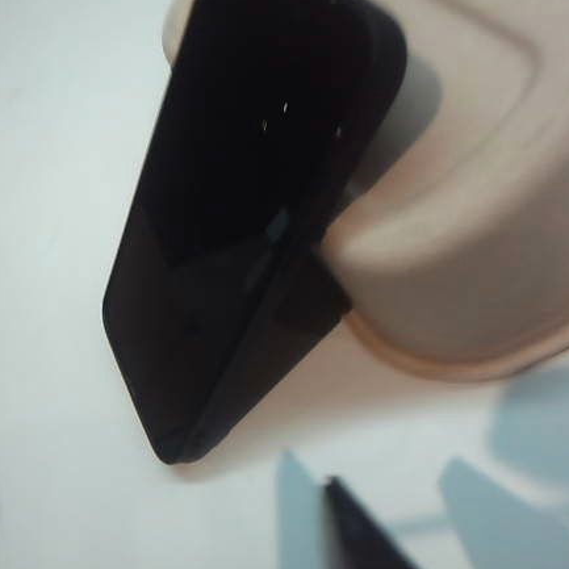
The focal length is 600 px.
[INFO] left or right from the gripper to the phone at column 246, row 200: right
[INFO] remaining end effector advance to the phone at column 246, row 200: 8cm
